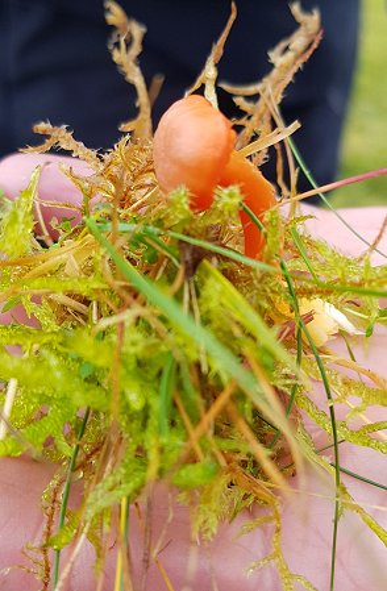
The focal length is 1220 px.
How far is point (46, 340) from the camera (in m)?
0.233
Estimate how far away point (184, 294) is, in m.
0.219
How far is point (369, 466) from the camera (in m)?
0.269
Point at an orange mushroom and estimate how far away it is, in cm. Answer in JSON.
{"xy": [208, 162], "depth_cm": 21.9}
